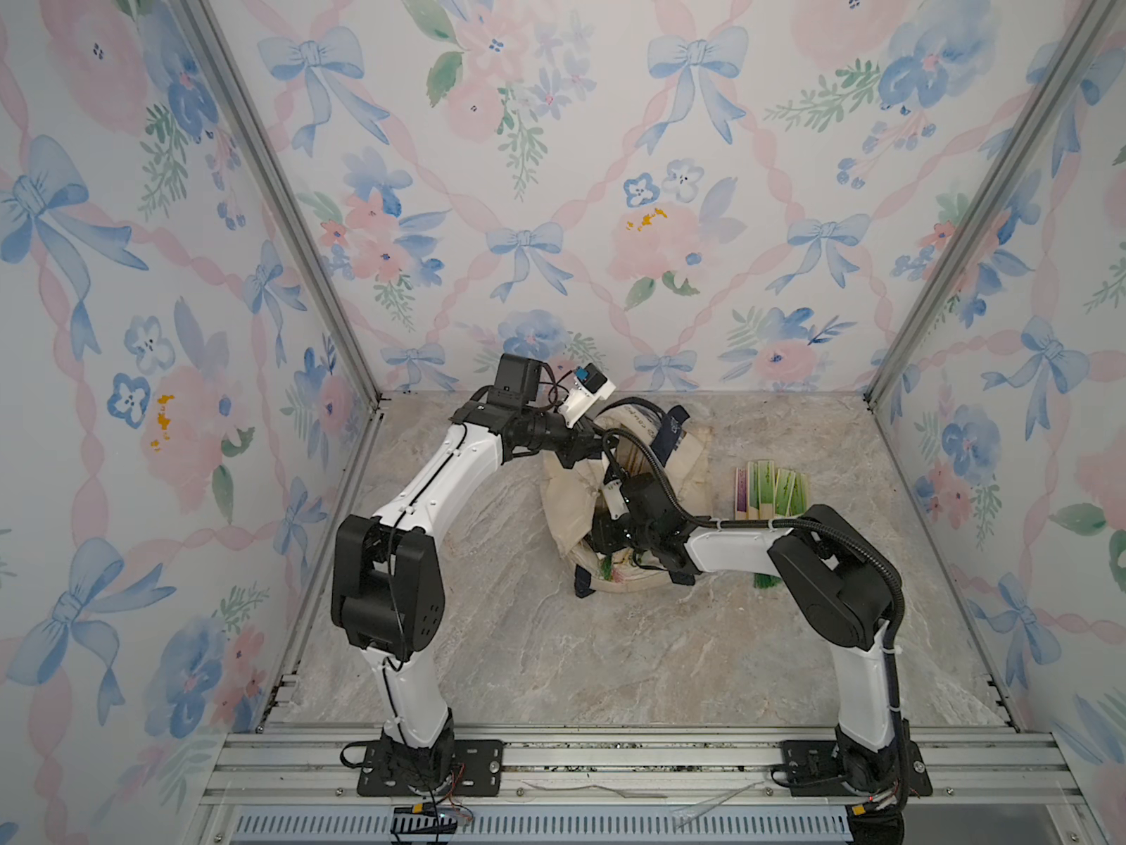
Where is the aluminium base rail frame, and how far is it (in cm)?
(561, 787), 74.7 cm
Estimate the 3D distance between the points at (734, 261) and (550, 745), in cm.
90.7
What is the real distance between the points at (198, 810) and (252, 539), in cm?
37.4
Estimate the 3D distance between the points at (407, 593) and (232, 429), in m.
0.505
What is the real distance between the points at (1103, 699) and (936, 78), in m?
0.909
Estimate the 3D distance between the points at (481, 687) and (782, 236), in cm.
94.9
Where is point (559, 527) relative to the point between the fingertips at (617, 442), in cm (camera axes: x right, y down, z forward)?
-9.6, 14.6, 6.2
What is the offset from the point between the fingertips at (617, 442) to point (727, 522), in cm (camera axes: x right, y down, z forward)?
13.7, 10.6, -15.3
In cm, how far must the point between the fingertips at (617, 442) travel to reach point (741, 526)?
25.6
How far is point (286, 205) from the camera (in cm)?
89.1
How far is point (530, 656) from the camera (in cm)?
86.4
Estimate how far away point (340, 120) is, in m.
0.823
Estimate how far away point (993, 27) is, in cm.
73.6
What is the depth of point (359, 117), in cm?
82.2
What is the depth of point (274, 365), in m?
0.909
